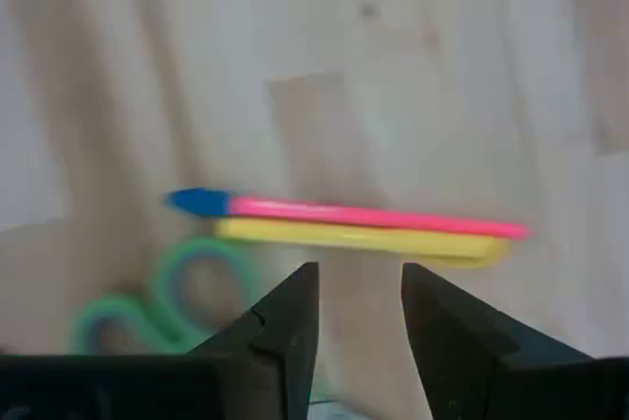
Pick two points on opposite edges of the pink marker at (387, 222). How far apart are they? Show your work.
Physical size ≈ 17.6 cm
Edge pixels: (168, 198), (521, 238)
Size in the image = √((521 − 168)² + (238 − 198)²) = 355 px
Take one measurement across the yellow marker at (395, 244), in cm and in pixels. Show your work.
Physical size ≈ 14.3 cm
Edge pixels: (215, 230), (502, 253)
Size in the image = √((502 − 215)² + (253 − 230)²) = 288 px
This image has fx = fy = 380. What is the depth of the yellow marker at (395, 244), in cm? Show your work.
Distance = focal length × physical size ÷ size in the image = 380 × 14.3 ÷ 288 = 18.9 cm
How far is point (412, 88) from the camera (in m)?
0.183
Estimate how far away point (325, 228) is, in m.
0.169
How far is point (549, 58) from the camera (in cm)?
20.4
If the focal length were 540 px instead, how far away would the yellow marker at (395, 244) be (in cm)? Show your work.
Distance = focal length × physical size ÷ size in the image = 540 × 14.3 ÷ 288 = 26.8 cm
